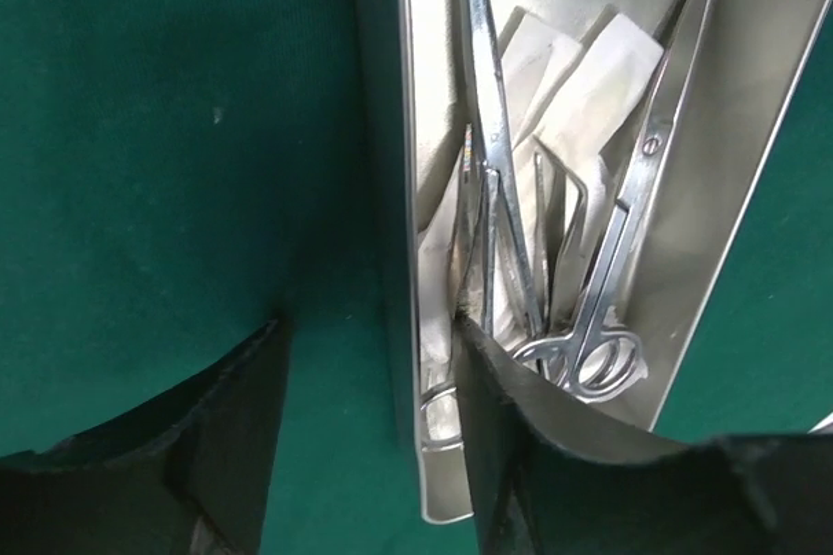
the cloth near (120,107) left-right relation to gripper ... left
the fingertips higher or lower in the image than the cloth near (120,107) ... lower
